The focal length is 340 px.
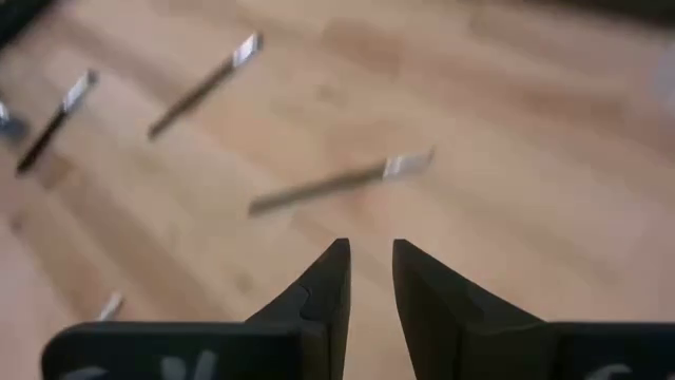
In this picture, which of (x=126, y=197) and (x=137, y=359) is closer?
(x=137, y=359)

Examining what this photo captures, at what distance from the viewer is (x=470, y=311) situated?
62 millimetres

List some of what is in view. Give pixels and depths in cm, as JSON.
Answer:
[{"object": "slim brush", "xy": [340, 182], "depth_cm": 24.7}]

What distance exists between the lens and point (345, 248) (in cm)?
9.8

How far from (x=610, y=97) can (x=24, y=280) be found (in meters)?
0.468

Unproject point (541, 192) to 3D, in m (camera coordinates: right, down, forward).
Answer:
(0.124, 0.001, 0.208)

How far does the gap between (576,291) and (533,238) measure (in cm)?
3.4

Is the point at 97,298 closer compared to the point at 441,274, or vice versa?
the point at 441,274

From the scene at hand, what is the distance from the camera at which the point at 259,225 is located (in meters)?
0.251

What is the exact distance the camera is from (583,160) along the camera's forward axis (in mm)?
209

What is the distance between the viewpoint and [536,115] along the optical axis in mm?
229

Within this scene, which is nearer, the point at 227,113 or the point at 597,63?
the point at 597,63

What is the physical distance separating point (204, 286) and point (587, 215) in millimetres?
249

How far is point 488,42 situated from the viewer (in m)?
0.262

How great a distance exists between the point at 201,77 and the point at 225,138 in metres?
0.086

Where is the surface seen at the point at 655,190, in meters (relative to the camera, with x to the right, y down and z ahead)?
(0.179, -0.001, 0.192)

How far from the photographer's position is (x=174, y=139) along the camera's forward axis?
309mm

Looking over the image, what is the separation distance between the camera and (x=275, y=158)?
0.889ft
